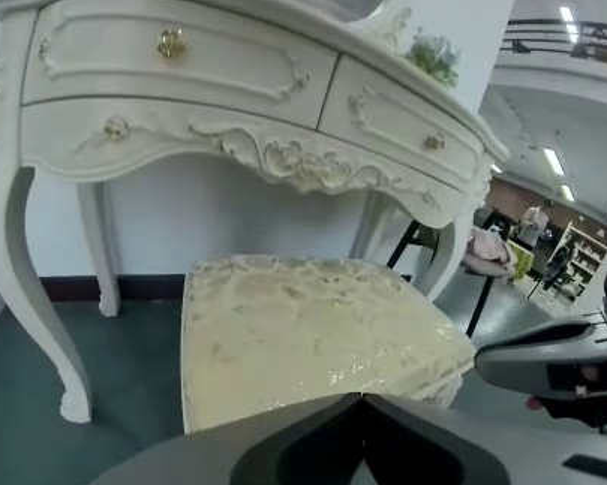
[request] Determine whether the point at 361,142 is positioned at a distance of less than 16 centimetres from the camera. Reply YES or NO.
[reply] NO
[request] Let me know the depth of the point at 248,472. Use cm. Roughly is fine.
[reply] Approx. 4 centimetres
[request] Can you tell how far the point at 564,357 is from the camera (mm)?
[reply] Approx. 62 millimetres
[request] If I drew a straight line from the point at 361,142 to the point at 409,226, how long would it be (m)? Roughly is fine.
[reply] Approx. 0.55 metres
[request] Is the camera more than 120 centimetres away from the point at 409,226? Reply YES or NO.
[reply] NO
